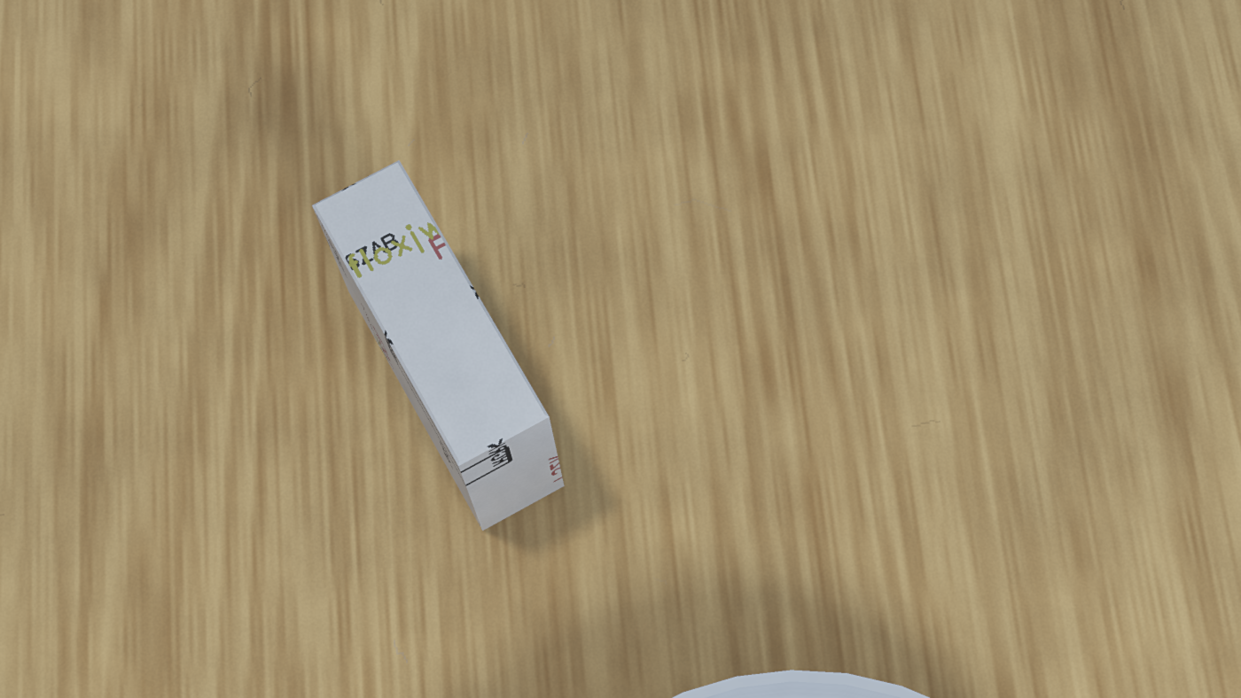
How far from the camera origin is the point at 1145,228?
0.643 metres

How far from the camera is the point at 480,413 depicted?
560 millimetres

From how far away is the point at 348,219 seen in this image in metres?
0.581

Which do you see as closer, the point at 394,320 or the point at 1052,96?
the point at 394,320

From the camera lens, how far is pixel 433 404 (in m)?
0.561

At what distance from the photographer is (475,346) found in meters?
0.567

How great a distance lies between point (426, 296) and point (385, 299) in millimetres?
11

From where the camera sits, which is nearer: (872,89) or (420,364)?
(420,364)

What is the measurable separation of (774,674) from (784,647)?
0.051 metres

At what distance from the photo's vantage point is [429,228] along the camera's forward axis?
579 mm

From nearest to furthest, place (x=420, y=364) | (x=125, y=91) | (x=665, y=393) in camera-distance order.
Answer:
(x=420, y=364), (x=665, y=393), (x=125, y=91)

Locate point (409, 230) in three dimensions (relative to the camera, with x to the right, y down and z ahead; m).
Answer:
(-0.058, -0.033, 0.579)

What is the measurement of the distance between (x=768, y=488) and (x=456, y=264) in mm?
118

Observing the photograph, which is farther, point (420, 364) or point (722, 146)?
point (722, 146)

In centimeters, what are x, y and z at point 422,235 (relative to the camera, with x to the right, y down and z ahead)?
(-5.5, -3.1, 57.9)

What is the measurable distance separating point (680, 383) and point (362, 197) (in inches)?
4.52

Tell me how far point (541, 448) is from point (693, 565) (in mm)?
65

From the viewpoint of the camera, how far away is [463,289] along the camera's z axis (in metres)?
0.573

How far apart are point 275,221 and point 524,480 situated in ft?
0.414

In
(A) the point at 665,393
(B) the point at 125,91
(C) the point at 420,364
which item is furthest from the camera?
(B) the point at 125,91

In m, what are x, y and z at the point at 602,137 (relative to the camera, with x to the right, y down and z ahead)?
(-0.006, -0.067, 0.661)

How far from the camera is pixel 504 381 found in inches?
22.16

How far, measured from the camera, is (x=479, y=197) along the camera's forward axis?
655 millimetres
